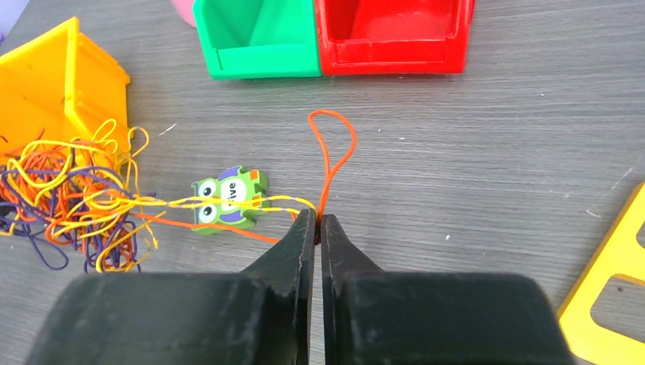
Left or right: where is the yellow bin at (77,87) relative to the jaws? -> Left.
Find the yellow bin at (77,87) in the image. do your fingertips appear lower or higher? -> Lower.
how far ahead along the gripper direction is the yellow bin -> ~19.1cm.
